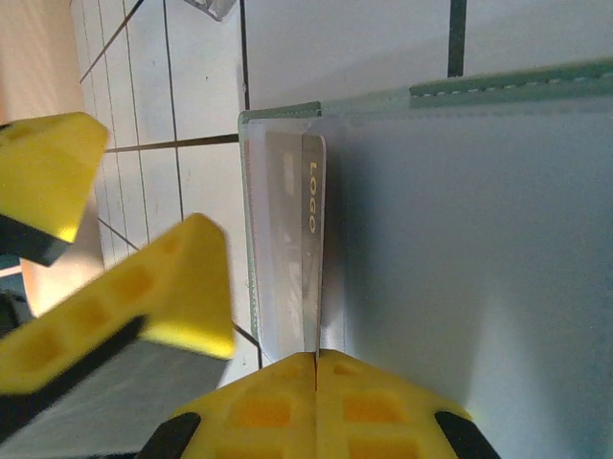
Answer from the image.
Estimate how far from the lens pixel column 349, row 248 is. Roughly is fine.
120 mm
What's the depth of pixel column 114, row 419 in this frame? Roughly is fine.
87 mm
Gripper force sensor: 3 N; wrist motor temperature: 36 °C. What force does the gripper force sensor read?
The gripper force sensor reads 3 N.
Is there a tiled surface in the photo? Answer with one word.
Yes
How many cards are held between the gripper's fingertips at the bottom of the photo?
There is one card held between the fingertips.
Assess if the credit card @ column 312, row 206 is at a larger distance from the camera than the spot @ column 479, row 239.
Yes
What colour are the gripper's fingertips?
The gripper's fingertips are yellow.
